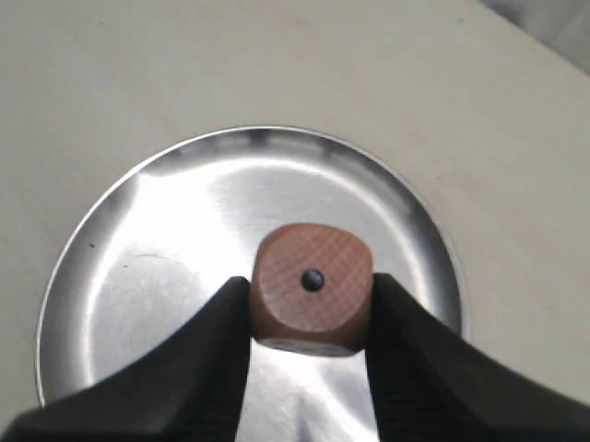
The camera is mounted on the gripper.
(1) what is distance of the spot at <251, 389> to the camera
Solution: 11.0 inches
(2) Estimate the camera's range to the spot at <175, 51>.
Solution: 14.6 inches
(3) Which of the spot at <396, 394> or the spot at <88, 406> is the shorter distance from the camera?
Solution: The spot at <88, 406>
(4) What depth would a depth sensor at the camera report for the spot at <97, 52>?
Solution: 14.5 inches
